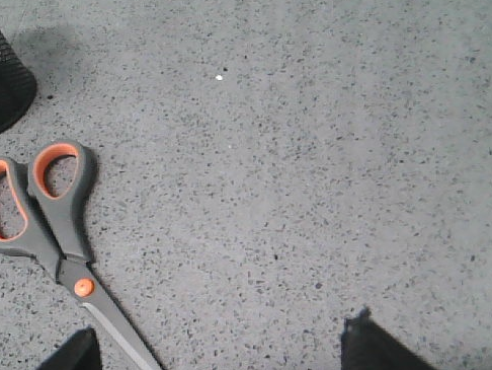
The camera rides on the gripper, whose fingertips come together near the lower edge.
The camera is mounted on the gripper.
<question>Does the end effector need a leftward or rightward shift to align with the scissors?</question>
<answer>left</answer>
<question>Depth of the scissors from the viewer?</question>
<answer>0.290 m</answer>
